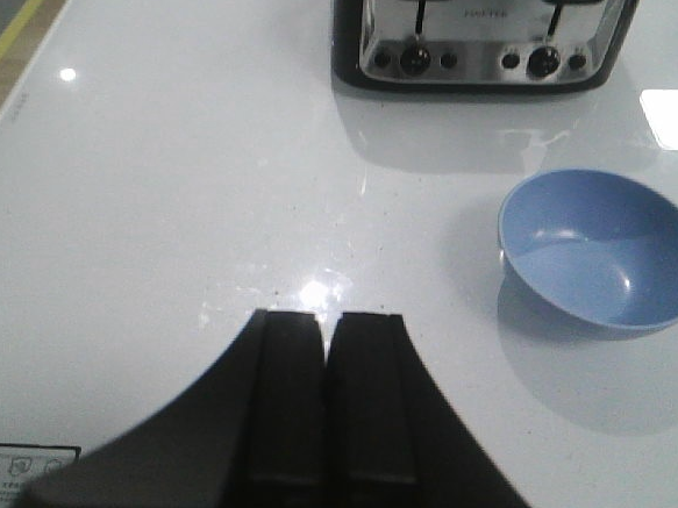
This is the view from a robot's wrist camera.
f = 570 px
depth reading for the blue bowl located at (600,248)	44.2 cm
the spot at (337,169) camera depth	50.0 cm
more remote of the spot at (354,469) and the spot at (177,151)	the spot at (177,151)
nearer item, the spot at (156,9) vs the spot at (578,36)	the spot at (578,36)
which nearer the spot at (422,78) or the spot at (309,285)	the spot at (309,285)
